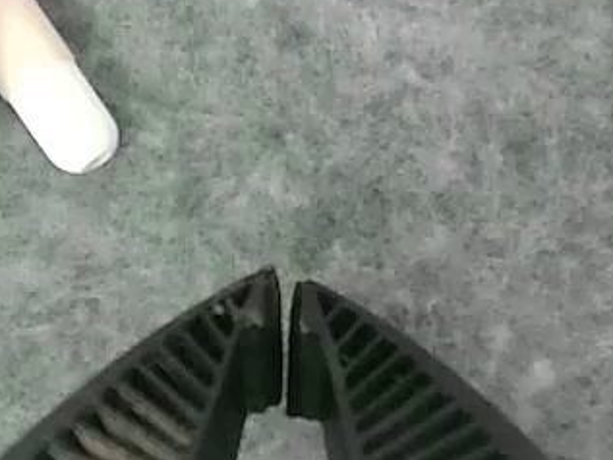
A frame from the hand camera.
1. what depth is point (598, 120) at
0.143 meters
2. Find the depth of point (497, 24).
0.143 meters
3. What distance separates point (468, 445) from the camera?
0.098 meters
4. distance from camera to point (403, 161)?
0.145 meters
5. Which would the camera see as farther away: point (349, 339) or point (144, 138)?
Point (144, 138)
